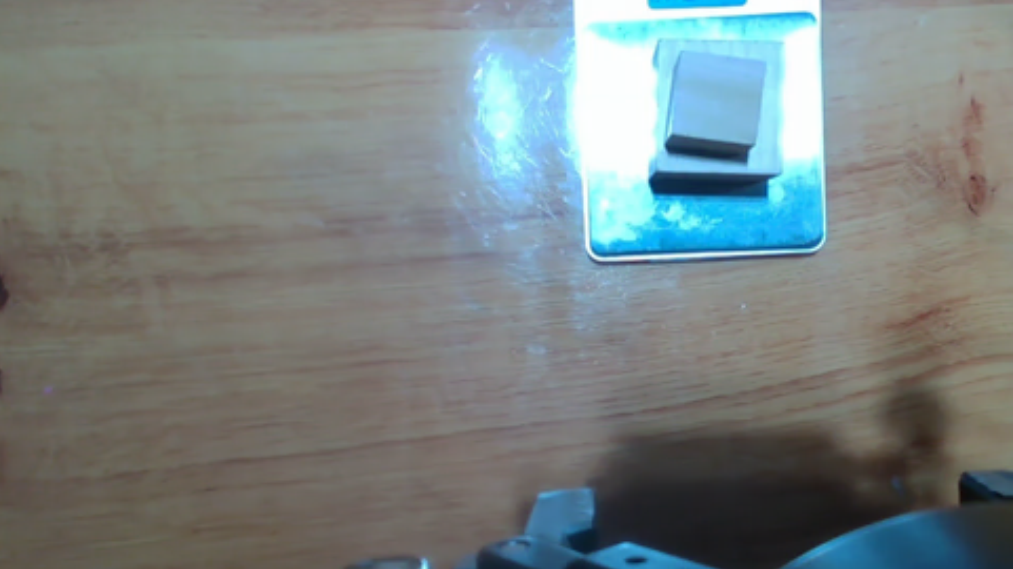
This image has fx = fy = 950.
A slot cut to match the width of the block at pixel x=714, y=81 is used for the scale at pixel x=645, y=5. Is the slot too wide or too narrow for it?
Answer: too narrow
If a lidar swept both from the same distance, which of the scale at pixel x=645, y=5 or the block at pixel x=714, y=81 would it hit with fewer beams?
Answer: the block
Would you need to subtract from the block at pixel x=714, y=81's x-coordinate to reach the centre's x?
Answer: yes
